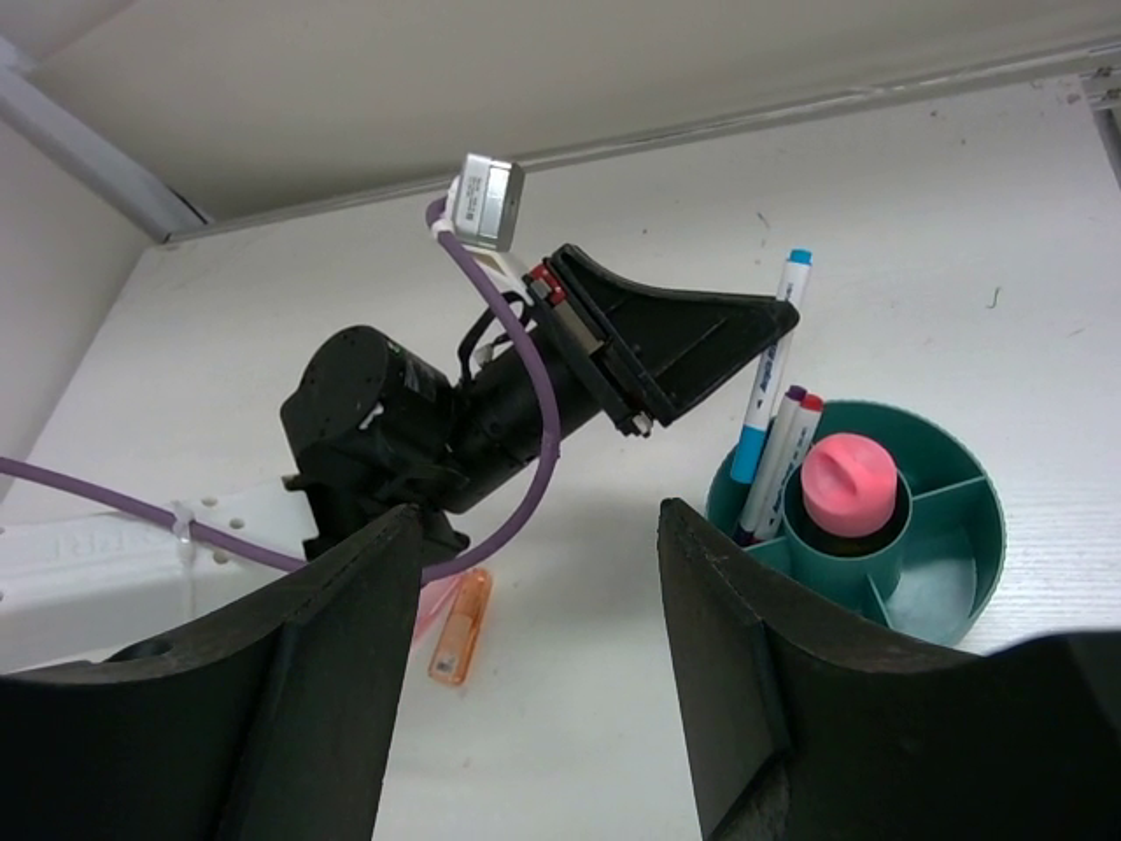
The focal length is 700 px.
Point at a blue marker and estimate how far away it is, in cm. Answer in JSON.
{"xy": [796, 275], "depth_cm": 34.0}
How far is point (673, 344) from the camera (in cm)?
33.5
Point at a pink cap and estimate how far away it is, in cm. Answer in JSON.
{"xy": [850, 480], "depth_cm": 30.8}
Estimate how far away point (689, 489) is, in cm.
50.6
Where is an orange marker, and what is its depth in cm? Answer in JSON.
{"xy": [452, 652], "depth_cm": 49.3}
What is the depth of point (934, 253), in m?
0.535
